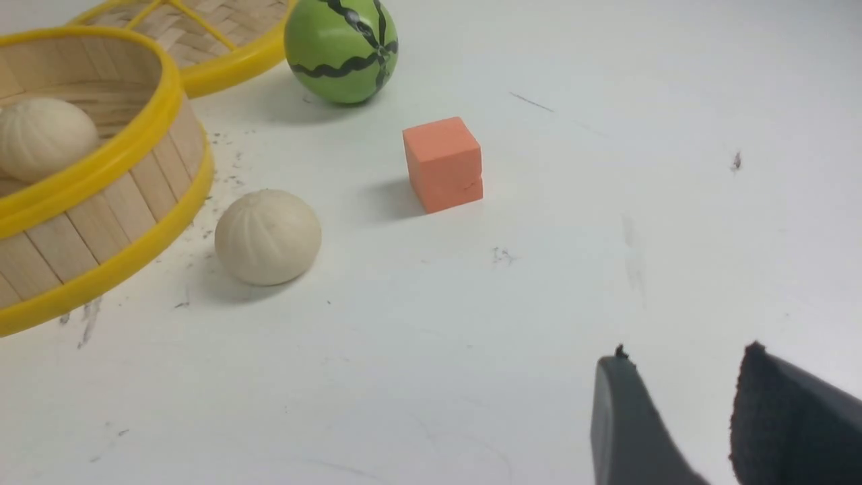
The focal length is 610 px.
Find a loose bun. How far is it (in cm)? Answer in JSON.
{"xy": [267, 236], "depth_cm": 28.2}
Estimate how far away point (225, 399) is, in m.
0.255
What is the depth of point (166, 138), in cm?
31.6
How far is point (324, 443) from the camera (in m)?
0.236
